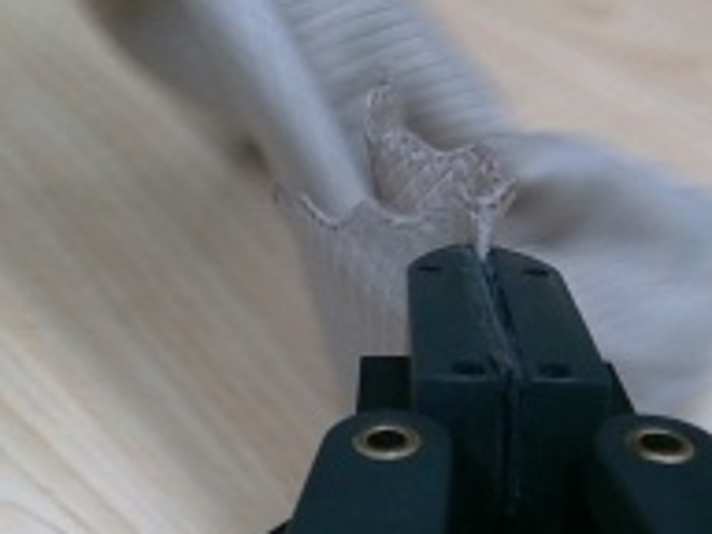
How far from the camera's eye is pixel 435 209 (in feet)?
0.400

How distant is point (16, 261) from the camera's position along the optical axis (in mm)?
214

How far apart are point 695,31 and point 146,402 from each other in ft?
0.652

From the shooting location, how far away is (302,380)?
18.7cm

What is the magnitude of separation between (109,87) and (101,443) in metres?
0.119

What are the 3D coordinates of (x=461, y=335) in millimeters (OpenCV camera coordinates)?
(11, 7, 84)

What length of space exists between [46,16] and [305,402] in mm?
172

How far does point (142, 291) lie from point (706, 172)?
0.153m

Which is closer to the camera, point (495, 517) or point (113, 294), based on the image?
point (495, 517)

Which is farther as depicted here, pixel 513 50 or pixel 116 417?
pixel 513 50

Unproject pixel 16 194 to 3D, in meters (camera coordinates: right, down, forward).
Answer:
(-0.093, -0.020, 0.229)

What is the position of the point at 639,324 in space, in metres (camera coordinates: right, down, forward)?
(0.067, 0.014, 0.186)

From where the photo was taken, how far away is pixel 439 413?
7.7 cm

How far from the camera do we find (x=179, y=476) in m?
0.175

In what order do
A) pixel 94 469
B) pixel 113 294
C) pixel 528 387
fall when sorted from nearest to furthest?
pixel 528 387 < pixel 94 469 < pixel 113 294

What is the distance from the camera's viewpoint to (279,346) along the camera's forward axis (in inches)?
7.59

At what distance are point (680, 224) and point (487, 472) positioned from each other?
0.149 metres

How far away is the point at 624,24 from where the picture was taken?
0.836 ft

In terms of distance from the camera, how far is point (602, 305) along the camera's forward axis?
7.26 inches

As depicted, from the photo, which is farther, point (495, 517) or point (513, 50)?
point (513, 50)

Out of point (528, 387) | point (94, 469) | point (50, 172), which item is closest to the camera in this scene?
point (528, 387)

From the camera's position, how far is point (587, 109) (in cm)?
23.3

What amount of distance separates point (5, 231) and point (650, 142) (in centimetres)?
17.8
